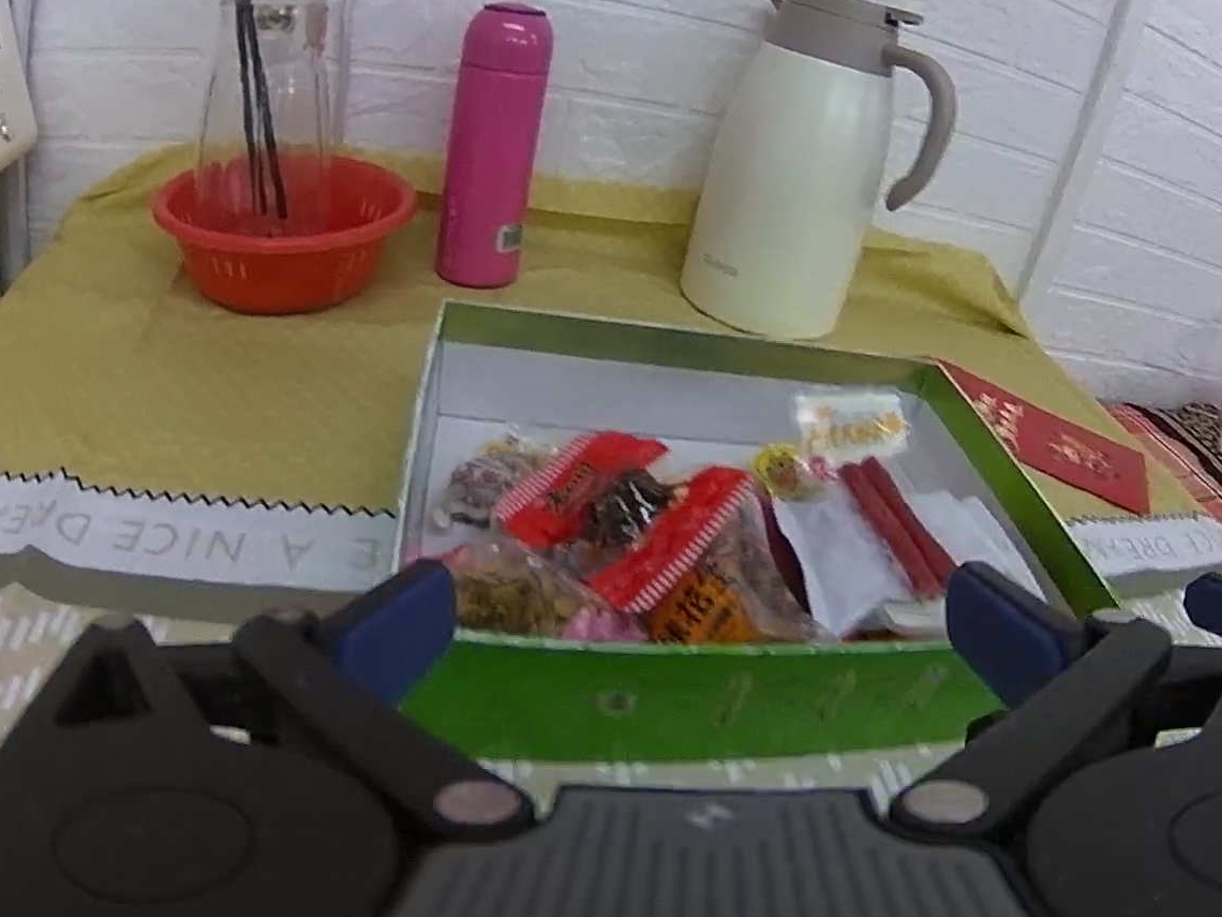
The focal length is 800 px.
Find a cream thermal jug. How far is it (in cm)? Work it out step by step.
Location: (800, 148)
Opposite edges: (721, 124), (903, 204)
Size in the image = √((903 - 721)² + (204 - 124)²) = 199 px
Real size ≈ 14.4 cm
Distance from the camera = focal length · real size / size in the image = 800 · 14.4 / 199 = 57.9 cm
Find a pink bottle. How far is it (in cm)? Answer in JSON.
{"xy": [508, 42], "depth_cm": 47.3}
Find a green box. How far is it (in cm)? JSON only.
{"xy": [556, 375], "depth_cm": 40.4}
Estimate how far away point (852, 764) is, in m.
0.278
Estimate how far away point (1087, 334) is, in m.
0.848
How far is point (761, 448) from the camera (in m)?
0.450
